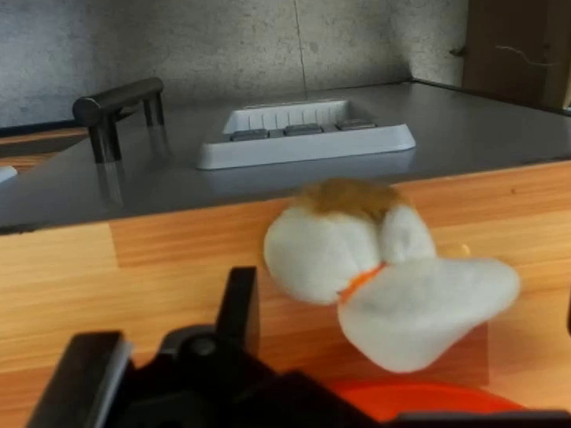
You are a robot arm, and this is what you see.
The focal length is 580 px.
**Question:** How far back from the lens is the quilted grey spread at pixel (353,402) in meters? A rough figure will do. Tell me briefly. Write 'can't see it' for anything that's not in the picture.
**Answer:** can't see it

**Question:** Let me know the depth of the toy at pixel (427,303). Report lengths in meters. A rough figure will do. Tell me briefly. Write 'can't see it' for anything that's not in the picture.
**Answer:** Along the camera's viewing axis, the toy at pixel (427,303) is 0.14 meters out.

